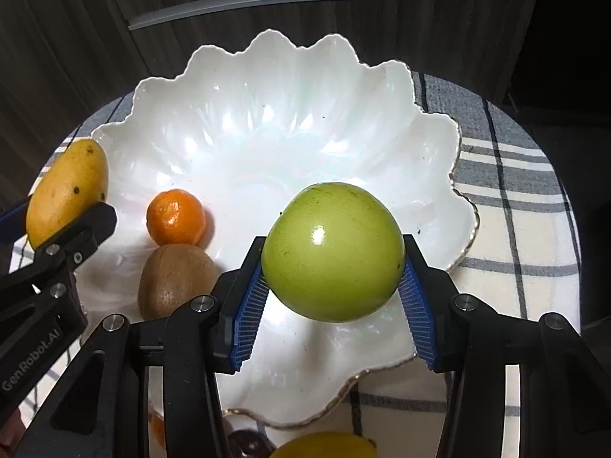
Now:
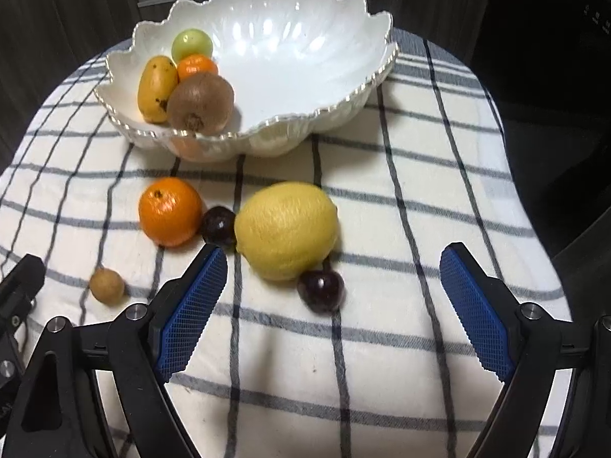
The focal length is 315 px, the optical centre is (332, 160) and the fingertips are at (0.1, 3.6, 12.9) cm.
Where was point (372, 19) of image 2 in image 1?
[425, 117]
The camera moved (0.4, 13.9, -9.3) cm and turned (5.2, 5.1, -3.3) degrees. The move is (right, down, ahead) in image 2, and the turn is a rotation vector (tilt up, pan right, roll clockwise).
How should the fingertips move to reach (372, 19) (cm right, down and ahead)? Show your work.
Same point in image 1: (425, 117)
Lens distortion: too large to triangulate
Depth ~ 29.8 cm
Right of the camera ~ 4.1 cm
Down from the camera ~ -14.5 cm
From the fingertips = (right, down, depth) - fingertips = (4.1, -14.5, 29.8) - (0.1, 3.6, 12.9) = (4.0, -18.1, 16.9) cm
Between the fingers? no
